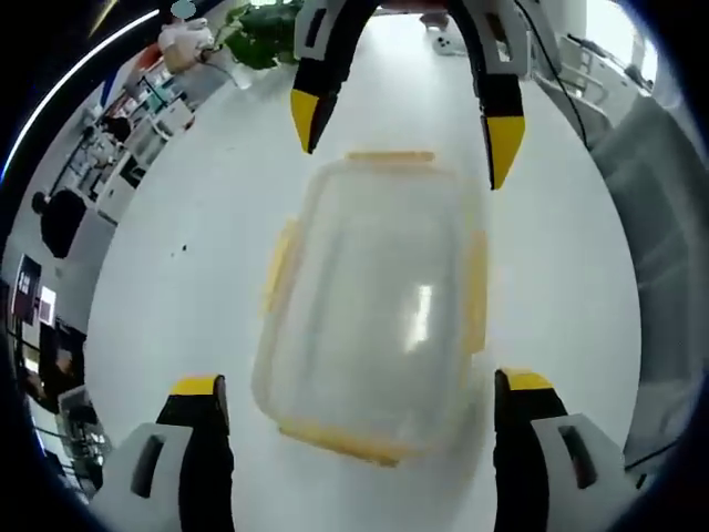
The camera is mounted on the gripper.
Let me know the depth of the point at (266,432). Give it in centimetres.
About 15.8 centimetres from the camera.
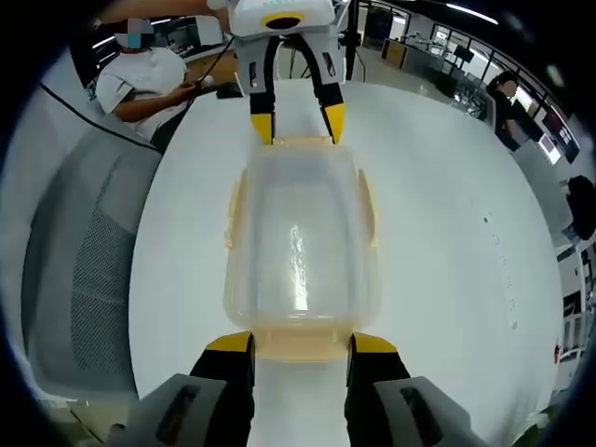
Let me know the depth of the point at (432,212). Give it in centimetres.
About 23.6 centimetres from the camera.
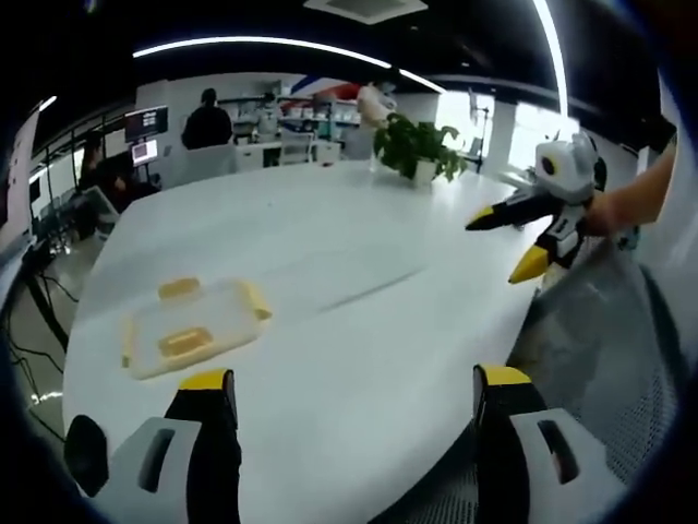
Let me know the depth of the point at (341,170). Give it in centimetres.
About 102.9 centimetres from the camera.
